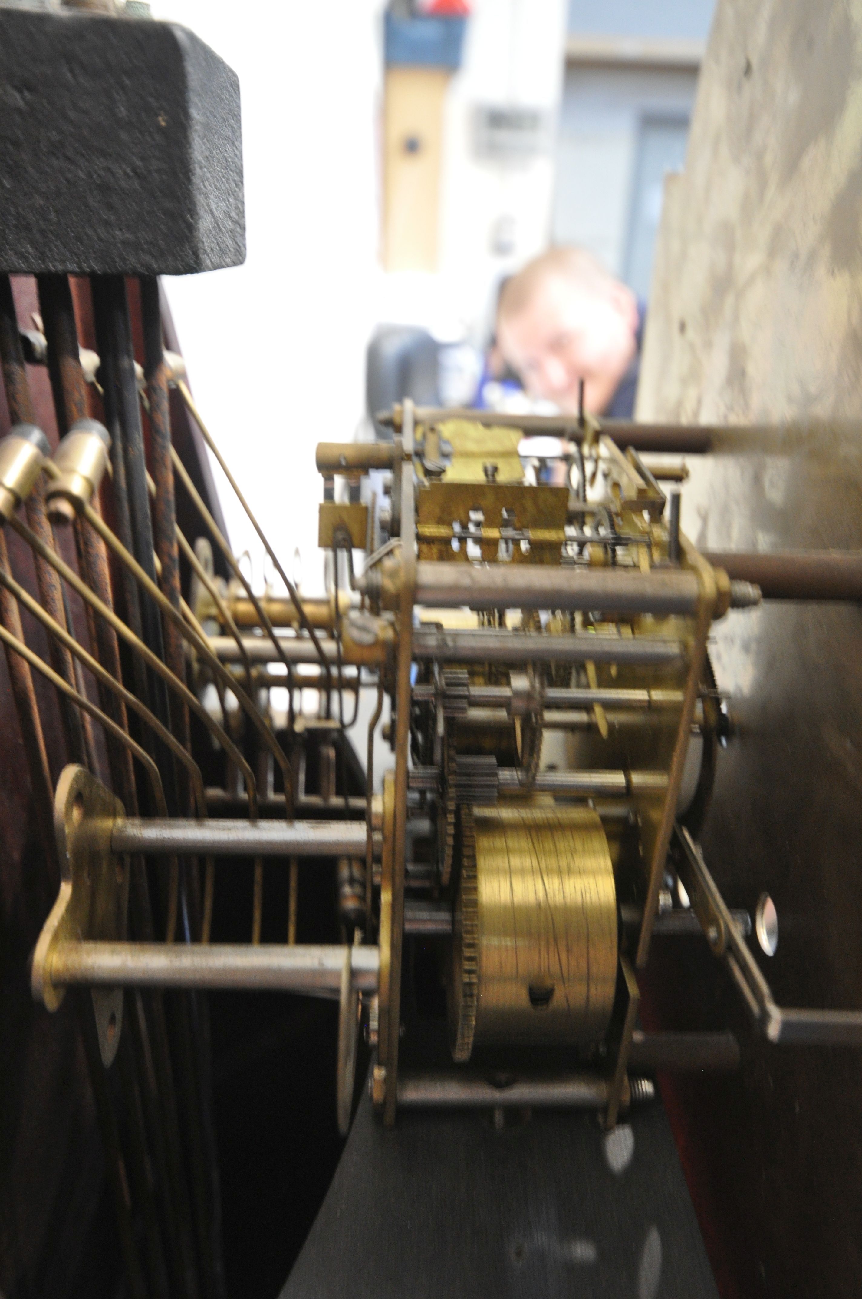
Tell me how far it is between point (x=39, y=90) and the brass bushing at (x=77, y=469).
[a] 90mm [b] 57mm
a
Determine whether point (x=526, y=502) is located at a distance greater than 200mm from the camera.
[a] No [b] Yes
b
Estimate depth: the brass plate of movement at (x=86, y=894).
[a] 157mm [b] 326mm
b
